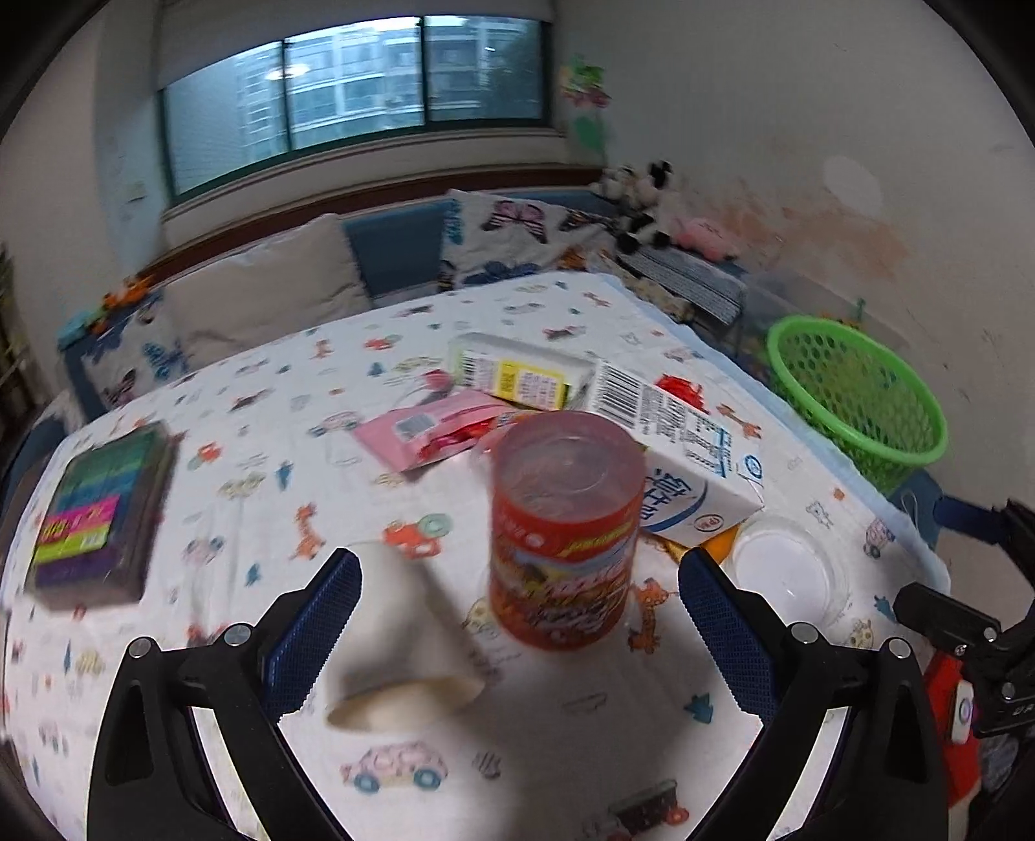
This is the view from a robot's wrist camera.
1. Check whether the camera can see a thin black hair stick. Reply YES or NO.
NO
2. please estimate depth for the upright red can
5.0 in
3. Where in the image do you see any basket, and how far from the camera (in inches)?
<854, 402>, 16.9 in
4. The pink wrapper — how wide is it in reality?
1.7 in
